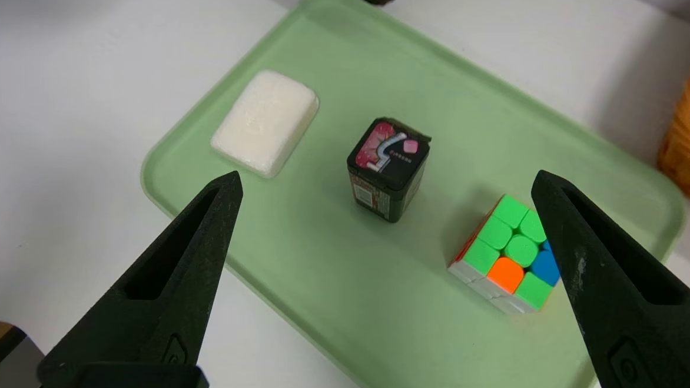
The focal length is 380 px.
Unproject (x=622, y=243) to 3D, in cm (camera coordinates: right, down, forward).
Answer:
(6.3, 1.1, 8.4)

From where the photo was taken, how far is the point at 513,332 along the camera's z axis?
10.84 inches

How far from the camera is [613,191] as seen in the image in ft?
0.991

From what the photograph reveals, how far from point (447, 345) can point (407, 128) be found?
6.32 inches

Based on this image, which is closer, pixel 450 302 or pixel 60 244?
pixel 450 302

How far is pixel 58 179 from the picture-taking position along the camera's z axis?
0.351m

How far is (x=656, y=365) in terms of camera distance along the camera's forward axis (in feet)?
0.210

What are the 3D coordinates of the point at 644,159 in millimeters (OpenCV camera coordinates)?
(247, -29, 308)

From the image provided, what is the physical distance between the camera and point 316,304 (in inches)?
11.58

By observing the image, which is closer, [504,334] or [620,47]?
[504,334]

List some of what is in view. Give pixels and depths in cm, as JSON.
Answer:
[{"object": "light green tray", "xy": [355, 315], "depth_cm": 28.9}, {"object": "puzzle cube", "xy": [508, 253], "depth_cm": 23.8}, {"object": "white soap-like bar", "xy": [265, 122], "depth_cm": 31.9}]

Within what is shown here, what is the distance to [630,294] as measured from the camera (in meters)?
0.071

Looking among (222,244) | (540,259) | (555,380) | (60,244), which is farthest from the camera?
(60,244)

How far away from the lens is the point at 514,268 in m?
0.235

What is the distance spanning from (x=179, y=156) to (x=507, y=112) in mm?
294

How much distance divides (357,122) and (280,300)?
0.543 feet

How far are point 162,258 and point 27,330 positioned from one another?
1.056 feet

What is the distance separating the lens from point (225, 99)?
14.24 inches
